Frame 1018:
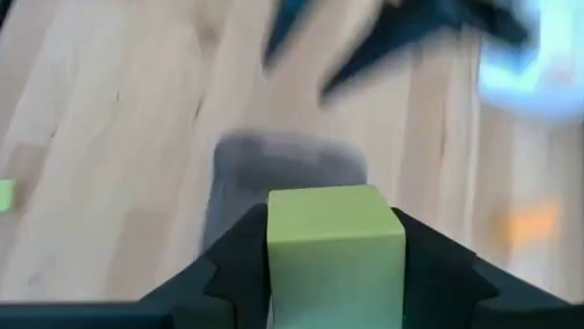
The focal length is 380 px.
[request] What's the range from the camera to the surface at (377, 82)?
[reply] About 18.1 inches from the camera.
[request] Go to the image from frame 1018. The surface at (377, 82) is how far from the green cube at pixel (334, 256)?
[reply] I get 16.1 inches.
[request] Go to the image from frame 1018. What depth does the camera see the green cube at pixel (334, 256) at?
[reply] 3.2 inches from the camera.
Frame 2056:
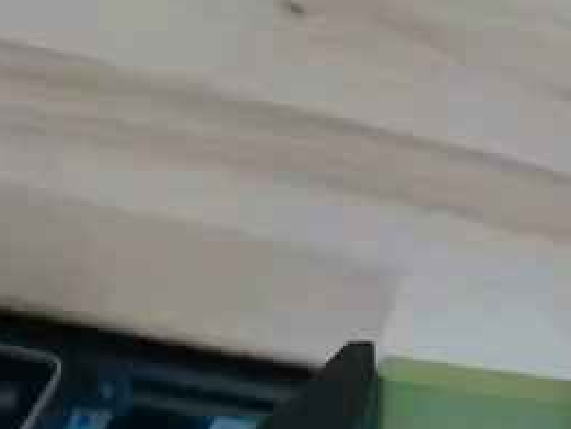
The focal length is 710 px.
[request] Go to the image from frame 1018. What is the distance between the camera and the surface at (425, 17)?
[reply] It's about 7.3 inches away.
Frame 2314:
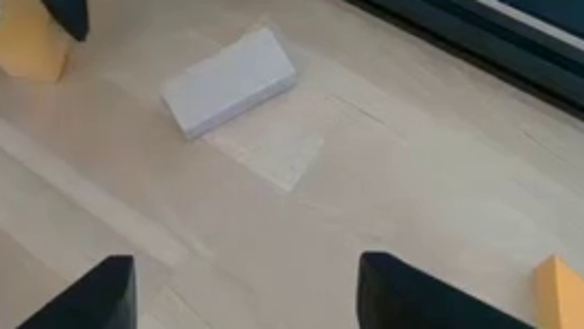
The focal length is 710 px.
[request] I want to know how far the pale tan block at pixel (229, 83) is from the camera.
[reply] Roughly 13.4 inches from the viewpoint.
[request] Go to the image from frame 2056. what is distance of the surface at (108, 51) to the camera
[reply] It's about 8.9 inches away.
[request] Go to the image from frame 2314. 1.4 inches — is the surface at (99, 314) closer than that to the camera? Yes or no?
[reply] no
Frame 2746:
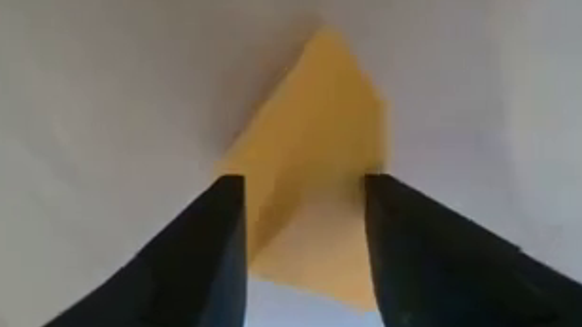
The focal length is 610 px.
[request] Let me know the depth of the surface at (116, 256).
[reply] Somewhere near 6.0 inches.
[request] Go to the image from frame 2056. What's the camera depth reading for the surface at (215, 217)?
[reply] Around 9.6 inches.
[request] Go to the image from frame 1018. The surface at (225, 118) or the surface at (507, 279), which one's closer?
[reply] The nearer one is the surface at (507, 279).
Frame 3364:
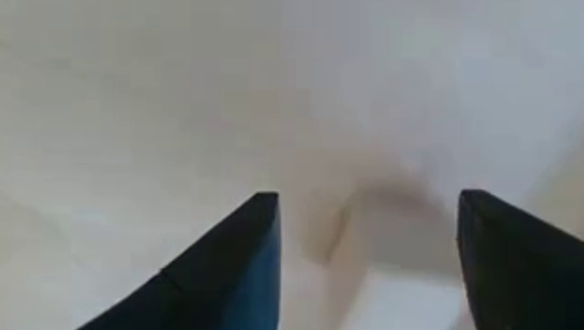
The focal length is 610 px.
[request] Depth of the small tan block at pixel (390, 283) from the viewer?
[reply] It's roughly 6.1 inches from the lens.
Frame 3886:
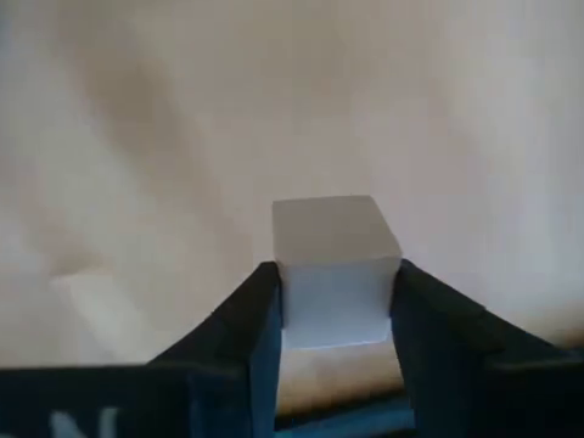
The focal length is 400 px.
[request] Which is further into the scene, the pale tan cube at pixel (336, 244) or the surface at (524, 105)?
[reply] Looks like the surface at (524, 105).
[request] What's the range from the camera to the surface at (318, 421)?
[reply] Depth: 12.9 inches.
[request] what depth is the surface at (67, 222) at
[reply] About 9.8 inches from the camera.
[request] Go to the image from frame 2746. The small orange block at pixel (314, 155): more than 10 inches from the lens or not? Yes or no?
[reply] no
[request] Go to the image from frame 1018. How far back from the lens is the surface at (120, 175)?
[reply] Approximately 15.2 inches.
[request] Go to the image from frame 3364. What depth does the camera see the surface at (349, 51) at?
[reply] The depth is 5.6 inches.
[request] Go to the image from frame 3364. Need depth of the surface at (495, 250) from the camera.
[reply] Depth: 3.4 inches.
